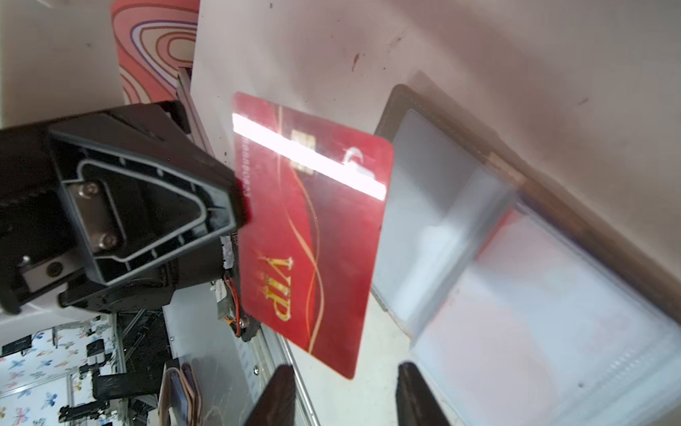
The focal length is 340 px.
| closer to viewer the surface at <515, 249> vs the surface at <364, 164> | the surface at <364, 164> |
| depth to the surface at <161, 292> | 35 cm |
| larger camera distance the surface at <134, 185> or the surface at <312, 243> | the surface at <134, 185> |
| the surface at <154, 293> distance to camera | 34 cm |
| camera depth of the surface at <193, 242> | 13 cm |
